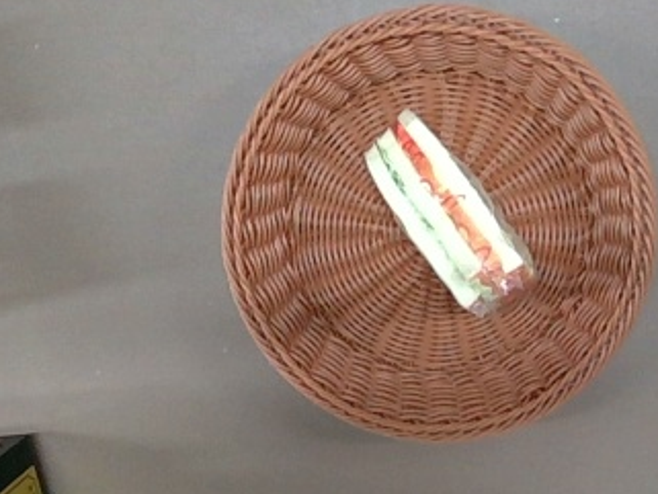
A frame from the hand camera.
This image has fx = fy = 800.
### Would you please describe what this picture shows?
A wrapped sandwich lies in a round wicker basket on a plain grey surface, with part of a dark object at the lower-left corner.

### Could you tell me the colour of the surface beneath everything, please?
Grey

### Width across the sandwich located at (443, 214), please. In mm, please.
54 mm

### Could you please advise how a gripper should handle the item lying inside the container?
Gently, without squeezing it

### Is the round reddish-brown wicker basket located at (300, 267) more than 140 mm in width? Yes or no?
yes

